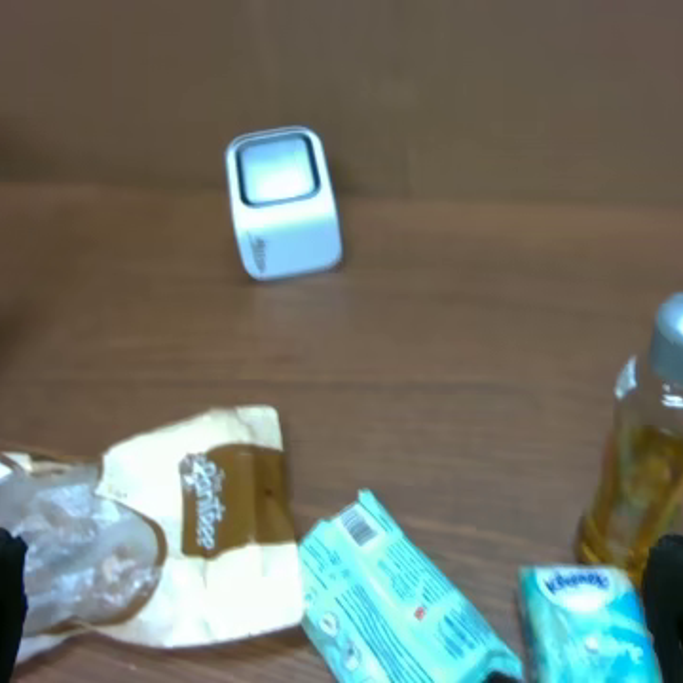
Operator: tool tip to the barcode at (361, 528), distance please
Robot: 25.6 centimeters
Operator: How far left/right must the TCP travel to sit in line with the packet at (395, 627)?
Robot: right 2.1 centimeters
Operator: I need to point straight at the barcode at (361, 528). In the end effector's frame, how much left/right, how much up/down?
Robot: right 0.5 centimeters / down 16.6 centimeters
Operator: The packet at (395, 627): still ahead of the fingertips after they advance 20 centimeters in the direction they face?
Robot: no
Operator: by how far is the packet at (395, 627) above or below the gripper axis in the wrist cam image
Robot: down 17.8 centimeters
